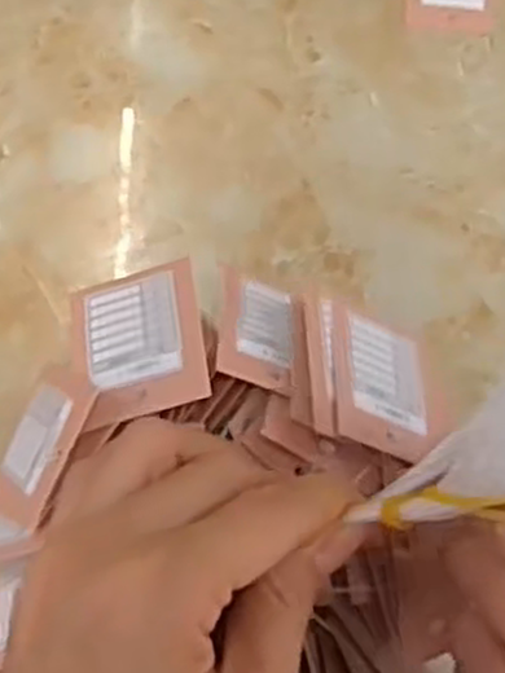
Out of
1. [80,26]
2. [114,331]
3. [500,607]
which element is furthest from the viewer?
[80,26]

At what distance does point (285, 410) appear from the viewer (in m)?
0.283

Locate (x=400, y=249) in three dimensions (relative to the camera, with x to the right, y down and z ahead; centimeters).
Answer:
(6.2, -3.7, 40.9)

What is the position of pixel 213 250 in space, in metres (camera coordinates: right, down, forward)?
(-0.016, -0.035, 0.399)

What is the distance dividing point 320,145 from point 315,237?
3.9 centimetres

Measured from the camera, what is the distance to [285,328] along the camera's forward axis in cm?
29.9

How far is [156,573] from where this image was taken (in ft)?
0.683

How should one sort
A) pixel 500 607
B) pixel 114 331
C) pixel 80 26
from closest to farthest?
pixel 500 607 < pixel 114 331 < pixel 80 26

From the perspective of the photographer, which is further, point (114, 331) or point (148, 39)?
point (148, 39)

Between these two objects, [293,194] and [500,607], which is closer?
[500,607]

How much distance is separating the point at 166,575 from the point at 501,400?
0.772 ft

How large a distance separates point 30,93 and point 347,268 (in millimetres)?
147

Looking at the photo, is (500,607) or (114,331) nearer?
(500,607)

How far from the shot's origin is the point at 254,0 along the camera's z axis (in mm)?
400

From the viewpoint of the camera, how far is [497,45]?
1.360 feet

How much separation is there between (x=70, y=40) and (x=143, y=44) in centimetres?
2.9

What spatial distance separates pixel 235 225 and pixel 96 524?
0.193 m

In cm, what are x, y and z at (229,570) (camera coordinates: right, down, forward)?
(-0.5, 5.1, 22.2)

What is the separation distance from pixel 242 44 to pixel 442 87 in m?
0.087

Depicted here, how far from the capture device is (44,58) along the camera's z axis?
1.282 ft

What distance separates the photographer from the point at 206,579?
21.5 centimetres

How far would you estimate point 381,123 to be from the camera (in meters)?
0.408

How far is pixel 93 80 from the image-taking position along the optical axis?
0.393 metres
